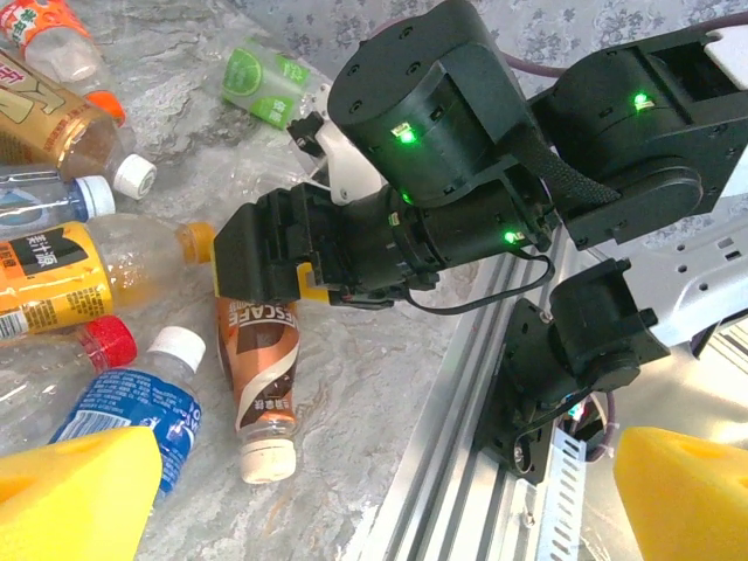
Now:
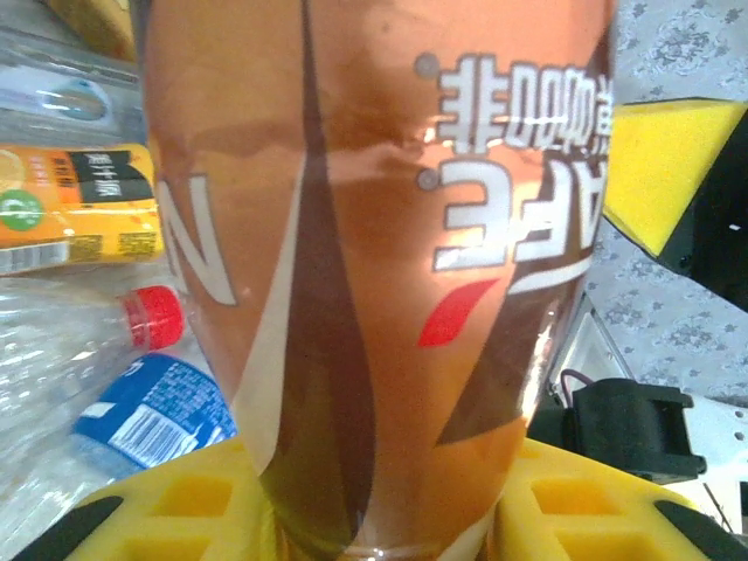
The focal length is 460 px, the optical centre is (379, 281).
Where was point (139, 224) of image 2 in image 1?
[82, 283]
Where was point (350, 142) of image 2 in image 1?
out of view
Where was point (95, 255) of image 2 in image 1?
[51, 318]
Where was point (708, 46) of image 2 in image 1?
out of view
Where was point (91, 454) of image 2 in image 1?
hidden
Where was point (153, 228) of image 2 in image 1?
[95, 282]
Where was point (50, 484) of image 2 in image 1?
hidden
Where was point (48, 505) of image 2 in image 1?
hidden
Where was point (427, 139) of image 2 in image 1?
out of view
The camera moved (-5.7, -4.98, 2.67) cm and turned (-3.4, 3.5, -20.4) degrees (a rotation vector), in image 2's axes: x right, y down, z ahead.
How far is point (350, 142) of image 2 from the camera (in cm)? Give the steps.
Match in image 1: out of view, so can't triangulate
Depth ≈ 4.1 cm
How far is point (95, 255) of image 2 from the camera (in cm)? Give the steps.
Match in image 1: (51, 318)
Lens distortion: small
Corrected for the turn = (51, 318) rotated by (3.4, -3.5, 20.4) degrees = (19, 165)
Shift in y = 165 - 255 = -90 px
Pixels from centre = 165 - 281 = -116 px
Depth = (focal length * move down - pixels from centre * move ahead) / shift = (460 * (-4.98) - (-116) * 2.67) / (-90) = (-2290.8 - (-309.72)) / (-90) = -1981.08 / (-90) = 22.0 cm
